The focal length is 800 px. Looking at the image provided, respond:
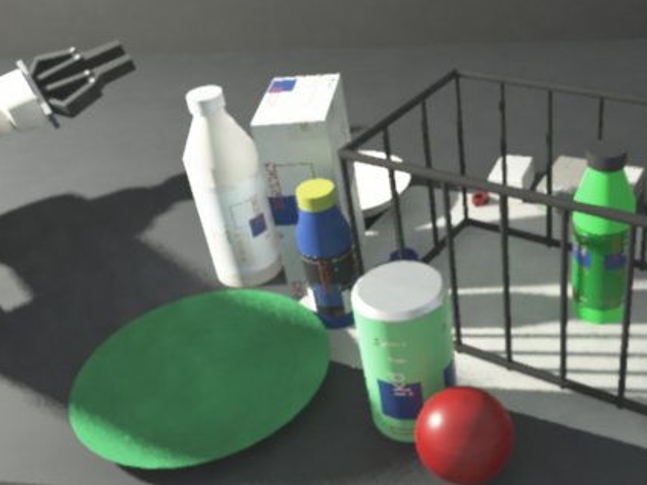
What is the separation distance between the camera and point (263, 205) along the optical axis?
0.757 metres

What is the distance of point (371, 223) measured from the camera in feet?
2.775

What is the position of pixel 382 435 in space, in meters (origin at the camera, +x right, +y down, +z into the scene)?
(0.044, 0.144, 0.591)

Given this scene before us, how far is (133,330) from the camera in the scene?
729 millimetres

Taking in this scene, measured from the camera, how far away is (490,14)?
121.1cm

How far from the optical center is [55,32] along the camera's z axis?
1.447 meters

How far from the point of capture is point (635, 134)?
3.013 ft

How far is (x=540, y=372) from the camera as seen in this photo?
0.603 metres

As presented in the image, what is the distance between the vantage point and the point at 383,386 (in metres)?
0.553

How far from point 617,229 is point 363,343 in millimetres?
221

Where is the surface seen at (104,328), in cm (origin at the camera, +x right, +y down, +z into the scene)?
(-19.9, 8.0, 76.6)

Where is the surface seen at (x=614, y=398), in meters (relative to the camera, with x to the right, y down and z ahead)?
(0.214, 0.116, 0.567)

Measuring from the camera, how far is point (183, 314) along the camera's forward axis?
29.13 inches
